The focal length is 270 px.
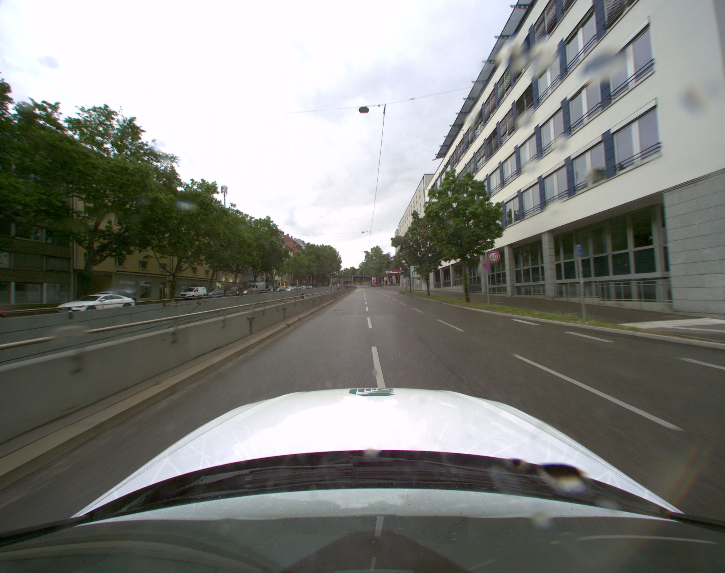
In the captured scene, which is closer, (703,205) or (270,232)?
(703,205)

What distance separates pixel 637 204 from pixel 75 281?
5187 cm

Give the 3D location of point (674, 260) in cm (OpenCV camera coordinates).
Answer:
(1231, -99, 1089)

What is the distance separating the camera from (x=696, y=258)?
33.4ft

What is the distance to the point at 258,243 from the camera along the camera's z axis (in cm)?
5980

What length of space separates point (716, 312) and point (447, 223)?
12159mm

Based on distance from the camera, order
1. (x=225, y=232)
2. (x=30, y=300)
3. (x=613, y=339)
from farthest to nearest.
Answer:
(x=225, y=232) > (x=30, y=300) > (x=613, y=339)

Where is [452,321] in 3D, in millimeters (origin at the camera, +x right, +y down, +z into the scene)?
(3476, 1470, 11121)

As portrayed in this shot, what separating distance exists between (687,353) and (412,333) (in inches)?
240

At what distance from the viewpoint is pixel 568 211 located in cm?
1627

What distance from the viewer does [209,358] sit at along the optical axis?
5387mm

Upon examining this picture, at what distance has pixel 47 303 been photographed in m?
29.6

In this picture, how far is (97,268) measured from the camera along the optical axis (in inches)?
1370

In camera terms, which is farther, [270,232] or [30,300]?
[270,232]

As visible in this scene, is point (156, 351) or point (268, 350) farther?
point (268, 350)

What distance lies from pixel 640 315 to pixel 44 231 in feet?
166

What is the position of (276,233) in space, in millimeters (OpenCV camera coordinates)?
(-22662, -12639, 67265)

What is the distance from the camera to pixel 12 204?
17.0 m

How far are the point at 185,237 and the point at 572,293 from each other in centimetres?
4312

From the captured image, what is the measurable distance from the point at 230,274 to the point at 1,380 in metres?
70.6

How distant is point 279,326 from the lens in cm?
964

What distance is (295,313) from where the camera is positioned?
13.4 m

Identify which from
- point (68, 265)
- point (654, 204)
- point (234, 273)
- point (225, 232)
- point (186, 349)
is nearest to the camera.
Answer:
point (186, 349)
